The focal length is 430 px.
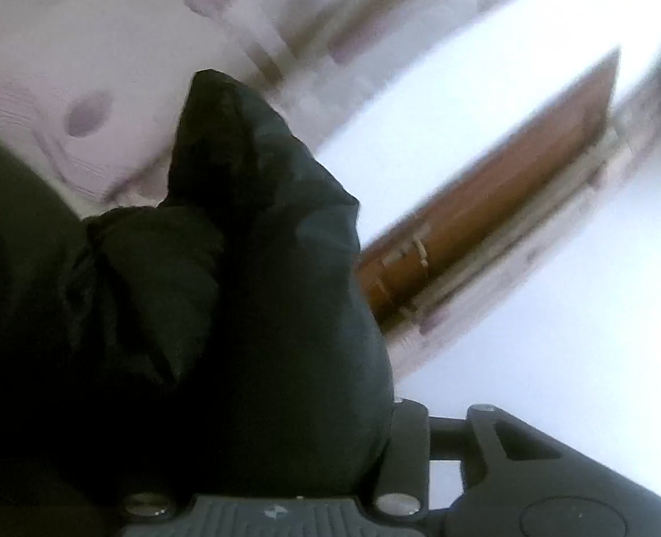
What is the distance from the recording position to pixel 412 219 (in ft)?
3.877

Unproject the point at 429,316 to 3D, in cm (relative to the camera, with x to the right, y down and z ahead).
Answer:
(35.6, 16.8, 150.2)

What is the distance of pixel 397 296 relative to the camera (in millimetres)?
1486

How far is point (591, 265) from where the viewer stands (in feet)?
5.547

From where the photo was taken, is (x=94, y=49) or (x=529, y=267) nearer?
(x=94, y=49)

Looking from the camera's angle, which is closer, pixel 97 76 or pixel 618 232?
pixel 97 76

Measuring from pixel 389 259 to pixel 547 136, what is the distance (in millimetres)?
695

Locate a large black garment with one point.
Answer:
(142, 309)

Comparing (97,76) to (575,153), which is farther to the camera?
(575,153)

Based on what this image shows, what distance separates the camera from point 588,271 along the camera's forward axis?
1690mm

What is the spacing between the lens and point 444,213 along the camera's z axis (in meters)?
1.242

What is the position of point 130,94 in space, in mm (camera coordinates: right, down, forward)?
(-255, -231, 481)

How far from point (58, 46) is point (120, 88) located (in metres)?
0.109

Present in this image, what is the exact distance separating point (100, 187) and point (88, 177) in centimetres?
2.9

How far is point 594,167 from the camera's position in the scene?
1.432 m

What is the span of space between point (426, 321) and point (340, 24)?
1.149 m

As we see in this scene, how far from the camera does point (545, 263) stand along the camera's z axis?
69.36 inches

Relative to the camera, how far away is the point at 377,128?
828 millimetres
